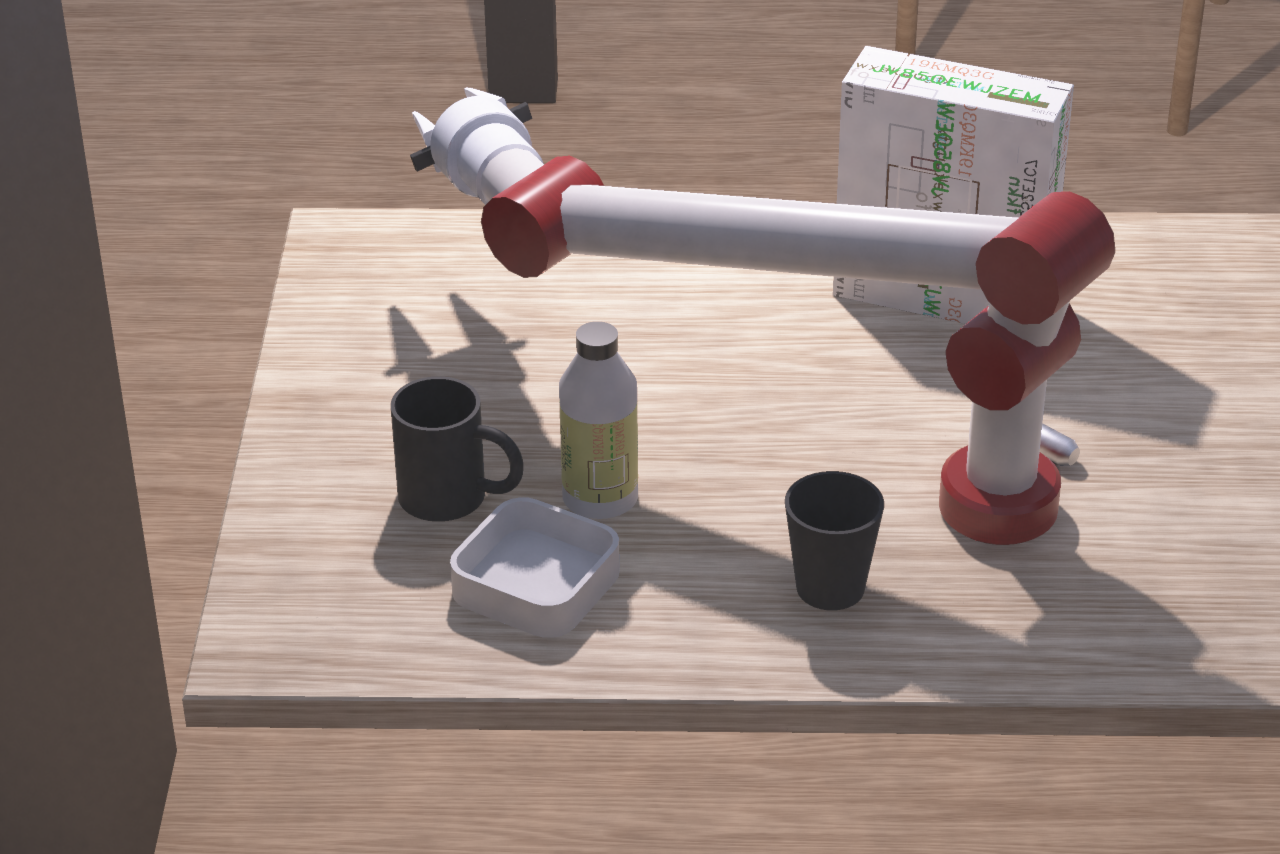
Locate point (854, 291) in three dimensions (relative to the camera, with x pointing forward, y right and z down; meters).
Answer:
(2.221, 0.175, -0.110)

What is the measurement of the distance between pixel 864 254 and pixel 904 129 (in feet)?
0.829

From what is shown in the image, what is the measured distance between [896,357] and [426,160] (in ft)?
1.319

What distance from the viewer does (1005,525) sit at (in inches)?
77.34

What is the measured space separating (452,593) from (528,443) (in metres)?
0.181

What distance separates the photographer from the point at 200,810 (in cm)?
269.3

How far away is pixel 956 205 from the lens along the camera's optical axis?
7.006 feet

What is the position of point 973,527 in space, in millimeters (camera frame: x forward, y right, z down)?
(1974, 241, 73)

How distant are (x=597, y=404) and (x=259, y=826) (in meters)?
0.904

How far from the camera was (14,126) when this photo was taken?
208.7 cm

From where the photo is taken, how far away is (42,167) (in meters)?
2.177

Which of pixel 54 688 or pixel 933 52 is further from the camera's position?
pixel 933 52

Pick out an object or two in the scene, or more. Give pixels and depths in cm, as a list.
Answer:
- plug (1058, 447): 204.1 cm
- cup (832, 536): 187.1 cm

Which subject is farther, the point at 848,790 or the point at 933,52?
the point at 933,52

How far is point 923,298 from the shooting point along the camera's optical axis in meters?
2.199

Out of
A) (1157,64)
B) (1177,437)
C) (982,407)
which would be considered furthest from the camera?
(1157,64)

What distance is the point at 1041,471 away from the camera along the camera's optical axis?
6.536 ft

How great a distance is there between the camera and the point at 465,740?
2.768m
